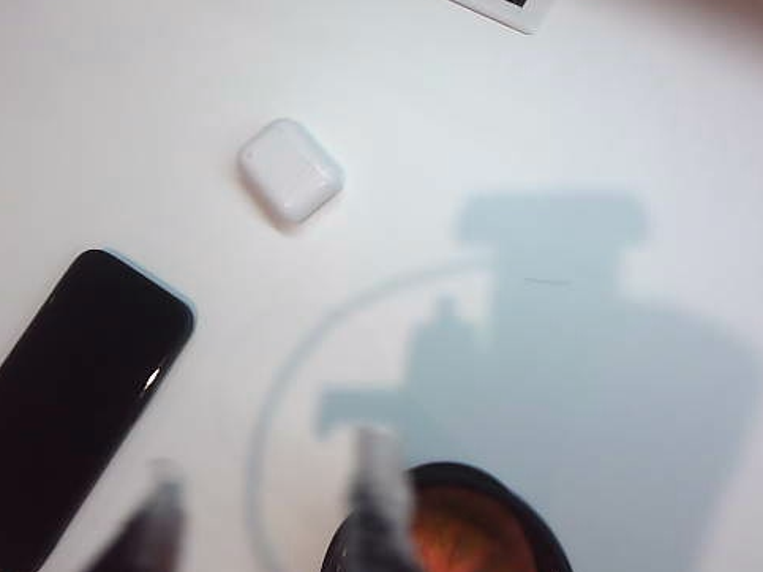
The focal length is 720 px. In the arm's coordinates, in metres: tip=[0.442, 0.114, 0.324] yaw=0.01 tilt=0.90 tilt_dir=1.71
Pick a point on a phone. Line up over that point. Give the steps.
Phone: pixel (22, 463)
Going straight down, the gripper lands at: (409, 476)
Error right in the image ≈ -0.202 m
Error up in the image ≈ 0.003 m
Image right, in the arm's axes = (cos(yaw), sin(yaw)) = (cos(0.01), sin(0.01)) = (1.000, 0.010)
Image up, in the arm's axes = (-sin(yaw), cos(yaw)) = (-0.010, 1.000)
Move = error right × image right + error up × image up = -0.202 × (1.000, 0.010) + 0.003 × (-0.010, 1.000) = (-0.202, 0.001) m
Target = tip + move = (0.442, 0.114) + (-0.202, 0.001) = (0.240, 0.115) m
Length of the move = √((-0.202)² + 0.001²) = 0.202 m
Lined up to begin with (within 0.02 m)? 0.202 ≥ 0.02, so no
